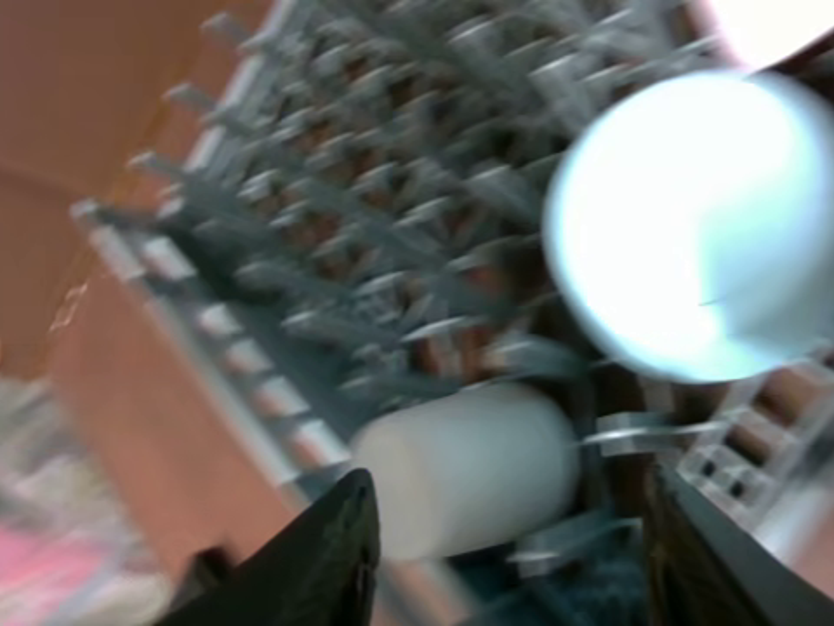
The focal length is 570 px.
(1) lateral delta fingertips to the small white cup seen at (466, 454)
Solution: Seen from the wrist camera, the small white cup seen at (466, 454) is offset from the fingertips by 0.013 metres left.
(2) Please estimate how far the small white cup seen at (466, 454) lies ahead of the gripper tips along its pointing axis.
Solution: Looking down the gripper's axis, the fingertips are behind the small white cup seen at (466, 454) by 0.105 metres.
